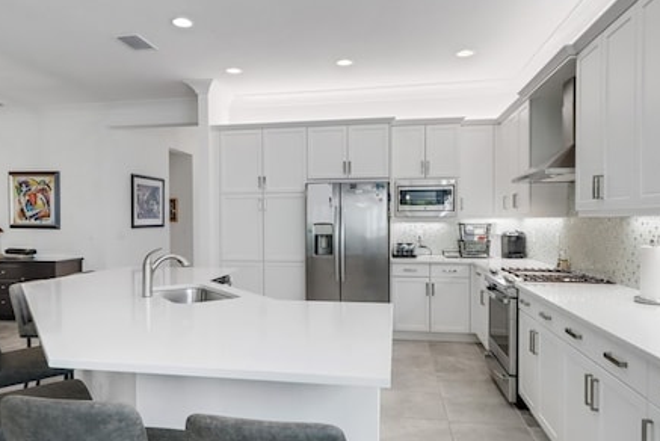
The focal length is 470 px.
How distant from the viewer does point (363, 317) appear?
208 centimetres

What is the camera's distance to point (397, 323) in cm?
517

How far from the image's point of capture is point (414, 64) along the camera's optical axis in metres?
4.77

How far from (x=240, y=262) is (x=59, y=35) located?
2788mm

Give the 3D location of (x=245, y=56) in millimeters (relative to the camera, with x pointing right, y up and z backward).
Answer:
(-789, 1504, -4396)

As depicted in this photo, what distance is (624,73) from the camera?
8.60ft

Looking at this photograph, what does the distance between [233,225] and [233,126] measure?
113 cm

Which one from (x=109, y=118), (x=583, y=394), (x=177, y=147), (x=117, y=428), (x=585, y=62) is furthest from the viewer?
(x=177, y=147)

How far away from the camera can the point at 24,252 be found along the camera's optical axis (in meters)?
5.96

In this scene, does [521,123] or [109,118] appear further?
[109,118]

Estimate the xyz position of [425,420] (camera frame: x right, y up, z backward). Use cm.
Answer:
(64, -136, -317)

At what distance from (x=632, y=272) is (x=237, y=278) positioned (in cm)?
377

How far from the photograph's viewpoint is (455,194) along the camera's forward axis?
5356 mm

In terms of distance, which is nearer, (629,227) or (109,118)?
(629,227)

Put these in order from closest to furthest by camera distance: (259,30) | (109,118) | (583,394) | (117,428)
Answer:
(117,428) < (583,394) < (259,30) < (109,118)

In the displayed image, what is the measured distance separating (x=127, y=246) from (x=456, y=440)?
526 centimetres

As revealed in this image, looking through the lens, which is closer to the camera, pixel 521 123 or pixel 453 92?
pixel 521 123

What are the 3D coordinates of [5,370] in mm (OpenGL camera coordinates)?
(-1558, -721, -2143)

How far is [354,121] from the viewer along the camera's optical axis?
17.1 feet

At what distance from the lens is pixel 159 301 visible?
251cm

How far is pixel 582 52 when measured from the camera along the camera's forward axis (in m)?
3.17

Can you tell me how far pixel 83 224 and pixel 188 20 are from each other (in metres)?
3.77

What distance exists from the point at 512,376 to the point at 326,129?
3.14 m
